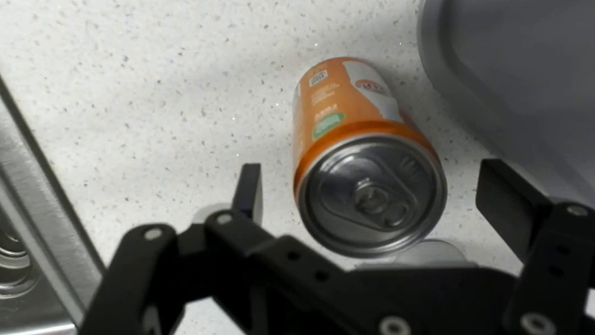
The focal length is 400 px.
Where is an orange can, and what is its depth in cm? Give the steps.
Pixel: (370, 193)
Edges: (297, 204), (411, 120)
Apparent size = sqrt((411 - 297)^2 + (204 - 120)^2) = 142 px
Real size: about 5.1 cm
Distance from the camera = focal length * real size / apparent size = 400 * 5.1 / 142 = 14.4 cm
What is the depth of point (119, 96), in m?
0.24
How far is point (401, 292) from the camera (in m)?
0.09
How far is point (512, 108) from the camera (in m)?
0.24
